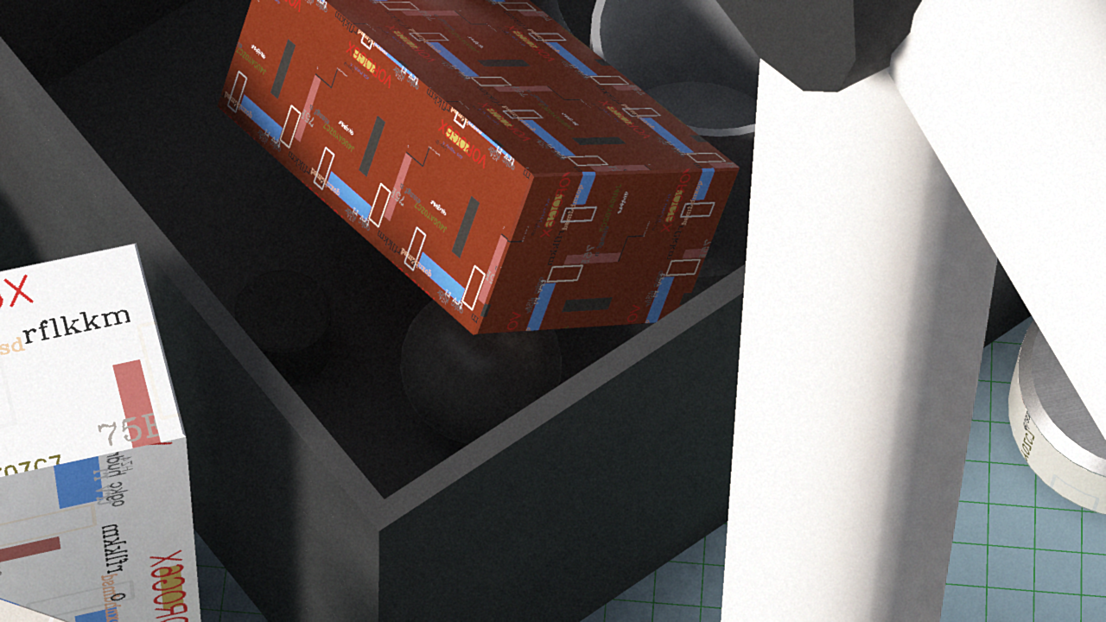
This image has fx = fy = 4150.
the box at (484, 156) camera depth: 4.4 feet
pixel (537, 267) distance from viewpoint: 4.5 feet
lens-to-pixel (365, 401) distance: 4.9 feet
